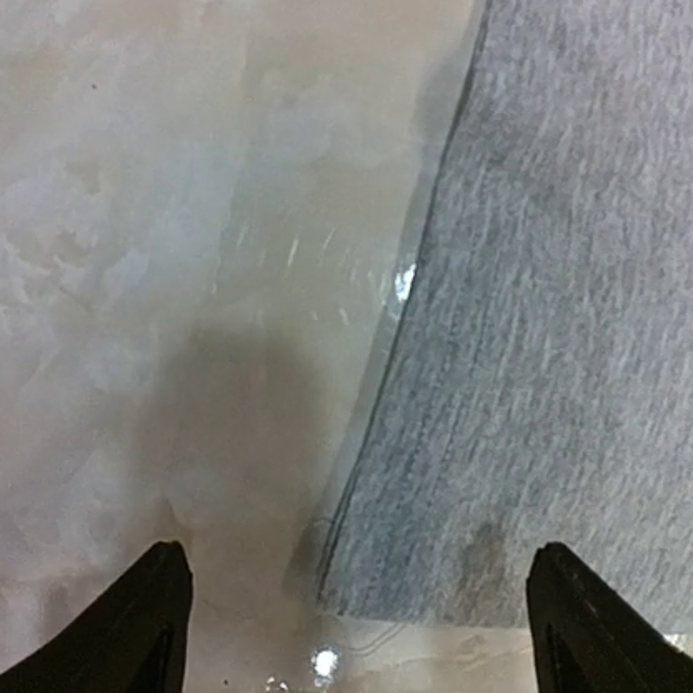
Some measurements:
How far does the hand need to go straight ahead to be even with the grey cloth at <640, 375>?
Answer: 4.3 centimetres.
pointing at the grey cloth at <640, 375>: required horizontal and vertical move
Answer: 6.8 centimetres right, 1.4 centimetres up.
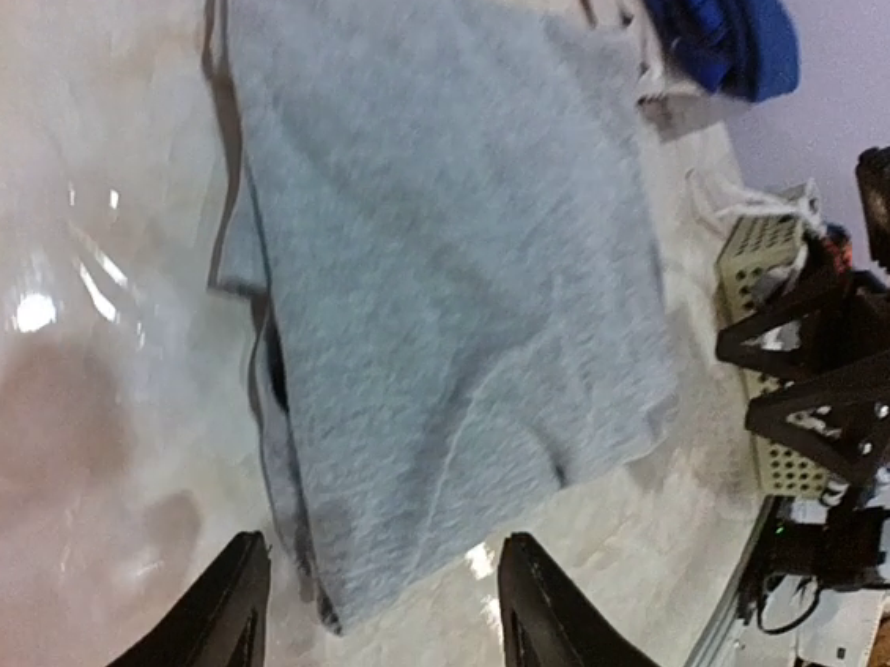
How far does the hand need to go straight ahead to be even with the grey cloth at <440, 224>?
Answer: 11.3 centimetres.
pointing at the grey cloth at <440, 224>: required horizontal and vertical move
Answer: 1.9 centimetres right, 2.8 centimetres up.
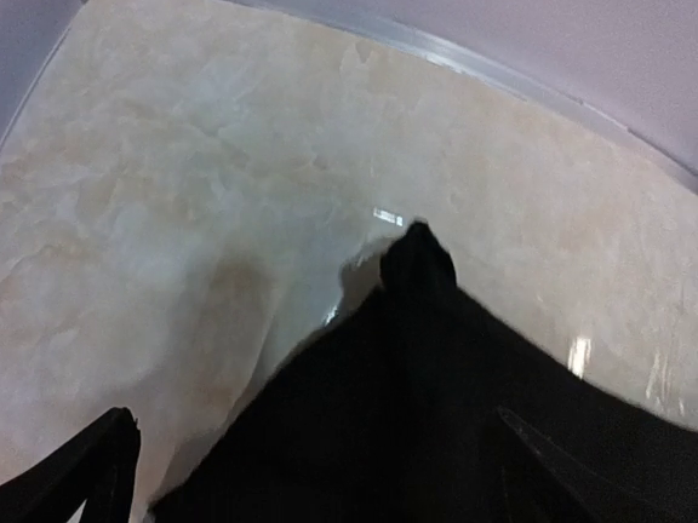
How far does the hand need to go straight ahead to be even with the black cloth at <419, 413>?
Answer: 5.6 centimetres.
